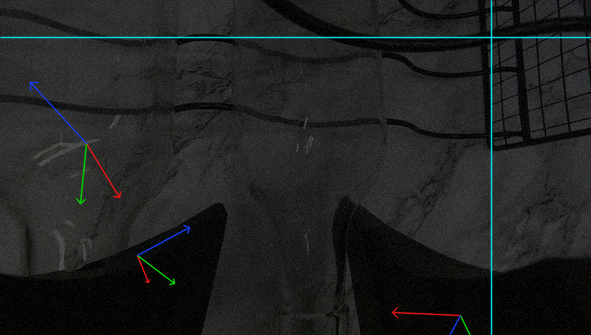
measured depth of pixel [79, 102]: 15.1 centimetres
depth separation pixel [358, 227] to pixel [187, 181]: 4.5 centimetres
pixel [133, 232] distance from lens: 15.3 centimetres
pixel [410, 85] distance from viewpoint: 19.8 centimetres
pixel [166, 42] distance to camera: 16.2 centimetres
